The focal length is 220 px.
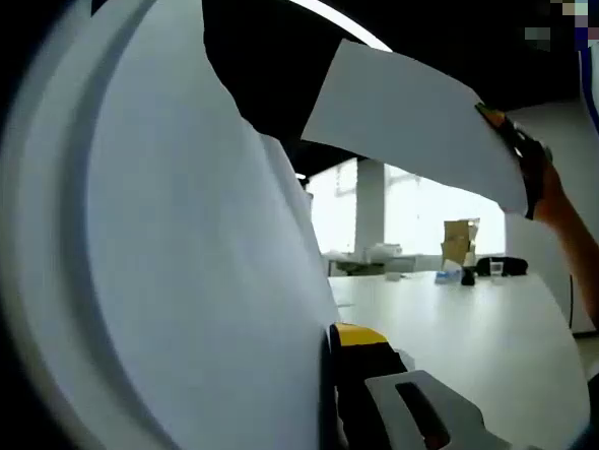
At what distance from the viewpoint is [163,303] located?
0.139 ft

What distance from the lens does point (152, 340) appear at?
38 millimetres

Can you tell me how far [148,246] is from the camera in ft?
0.146

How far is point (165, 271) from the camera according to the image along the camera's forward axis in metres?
0.045

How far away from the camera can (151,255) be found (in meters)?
0.044
